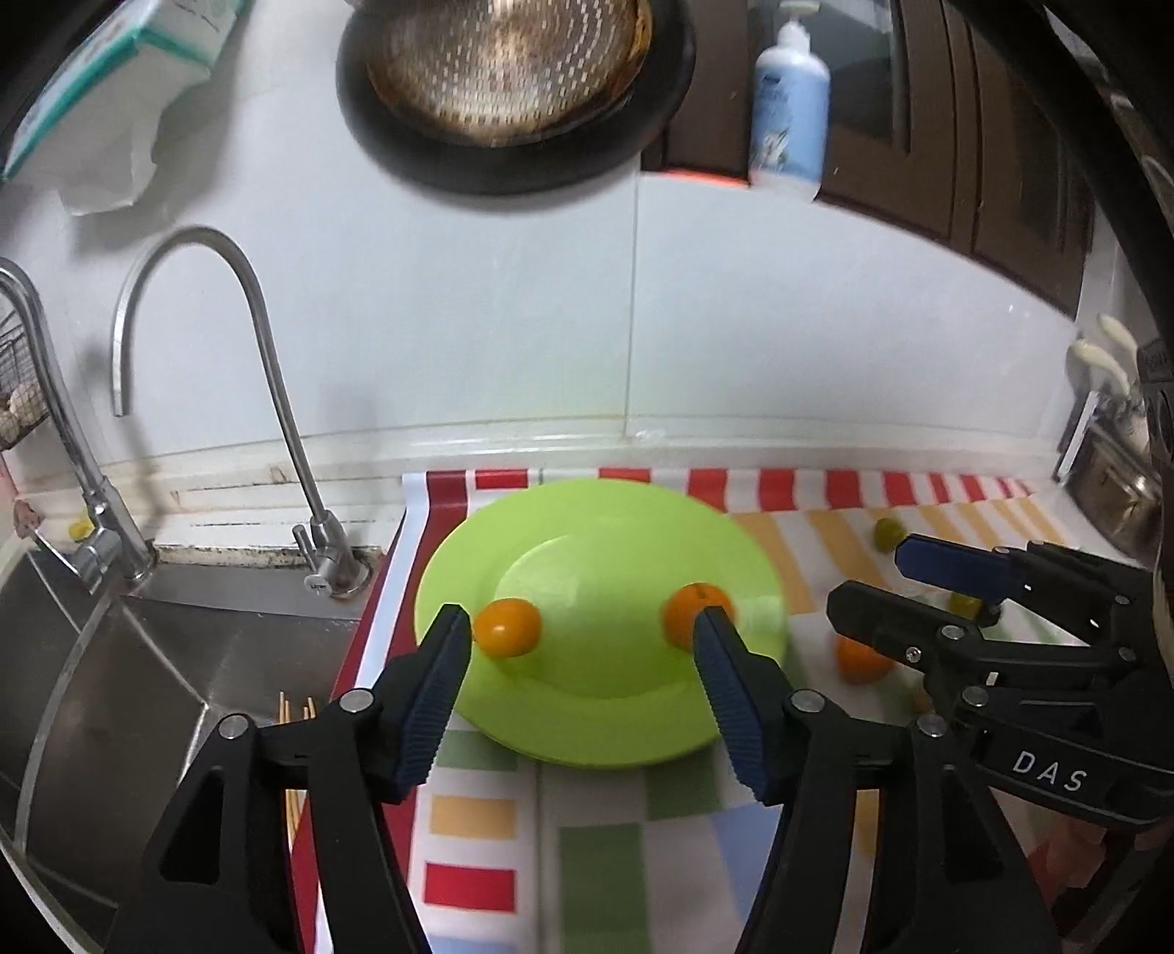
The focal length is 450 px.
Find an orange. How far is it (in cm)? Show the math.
Pixel: (507, 627)
Edges: (506, 598), (506, 657)
Apparent size = 657 − 598 = 59 px
Physical size ≈ 3.1 cm
Distance from the camera = focal length × physical size ÷ apparent size = 450 × 3.1 ÷ 59 = 23.6 cm
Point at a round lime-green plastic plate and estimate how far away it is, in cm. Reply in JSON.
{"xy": [596, 555], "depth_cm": 30.2}
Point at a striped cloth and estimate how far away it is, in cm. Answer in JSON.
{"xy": [519, 856], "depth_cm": 15.3}
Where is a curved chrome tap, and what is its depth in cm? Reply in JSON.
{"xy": [336, 574], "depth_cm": 26.9}
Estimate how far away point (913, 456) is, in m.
0.369
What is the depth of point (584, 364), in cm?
31.9
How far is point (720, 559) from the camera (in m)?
0.288
